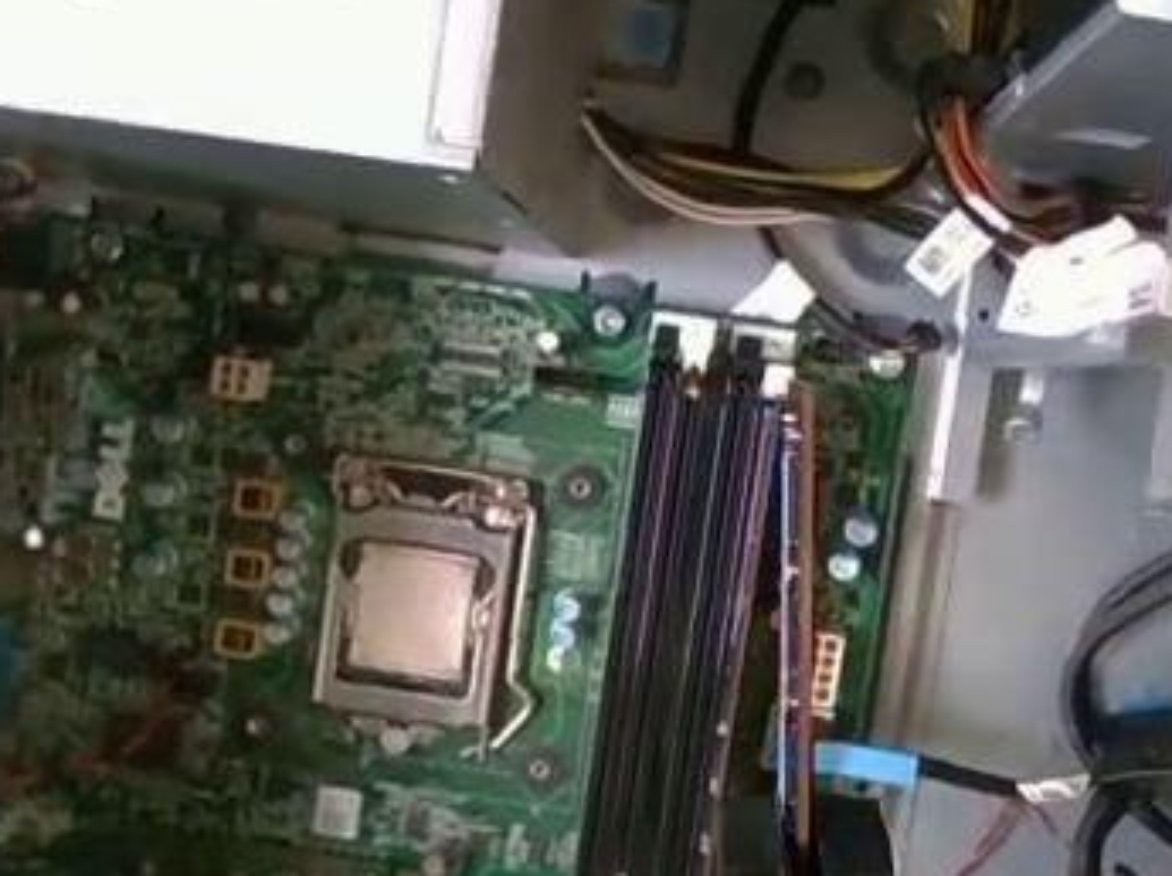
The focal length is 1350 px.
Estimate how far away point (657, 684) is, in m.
0.343
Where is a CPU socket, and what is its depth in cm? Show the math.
Pixel: (429, 558)
Edge pixels: (419, 725), (441, 471)
Span in the image = √((441 - 419)² + (725 - 471)²) = 255 px
Physical span ≈ 6.6 cm
Distance from the camera = focal length · physical span / span in the image = 1350 · 6.6 / 255 = 34.9 cm
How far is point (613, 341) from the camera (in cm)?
34.8
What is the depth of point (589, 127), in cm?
33.2
